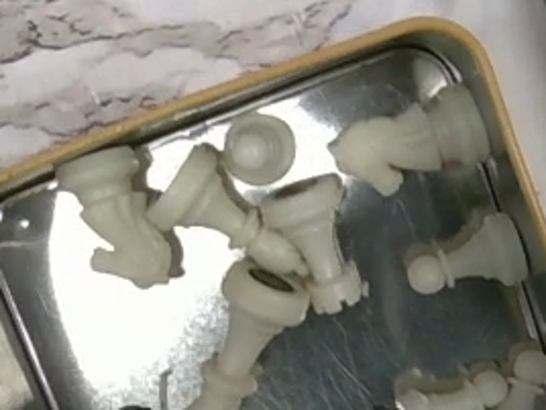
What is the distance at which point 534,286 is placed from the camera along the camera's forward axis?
0.192 m

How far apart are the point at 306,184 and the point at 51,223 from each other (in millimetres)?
60

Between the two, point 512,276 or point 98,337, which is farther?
point 98,337

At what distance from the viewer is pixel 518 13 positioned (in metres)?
0.196

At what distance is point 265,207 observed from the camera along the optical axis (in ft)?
0.629

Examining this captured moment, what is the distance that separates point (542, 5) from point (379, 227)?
0.059 metres

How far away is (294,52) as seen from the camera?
0.661 feet

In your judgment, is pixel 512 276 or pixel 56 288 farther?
pixel 56 288

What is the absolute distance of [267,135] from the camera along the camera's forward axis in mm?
191

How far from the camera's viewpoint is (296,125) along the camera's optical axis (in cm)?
19.4

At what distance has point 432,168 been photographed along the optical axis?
7.36 inches

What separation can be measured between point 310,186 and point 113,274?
4.7 centimetres

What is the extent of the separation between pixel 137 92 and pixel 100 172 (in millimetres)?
26

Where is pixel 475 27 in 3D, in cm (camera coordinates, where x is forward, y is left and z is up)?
(19.8, -4.5, 3.8)

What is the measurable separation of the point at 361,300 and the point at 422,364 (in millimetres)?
21

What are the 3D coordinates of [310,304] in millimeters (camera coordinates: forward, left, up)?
(203, -9, -23)

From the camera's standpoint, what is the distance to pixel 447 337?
0.661 ft

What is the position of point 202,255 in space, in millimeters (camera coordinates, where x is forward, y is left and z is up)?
(205, 16, -12)

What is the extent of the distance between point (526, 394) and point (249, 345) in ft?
0.207

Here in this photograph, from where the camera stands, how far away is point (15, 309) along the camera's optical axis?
0.208m
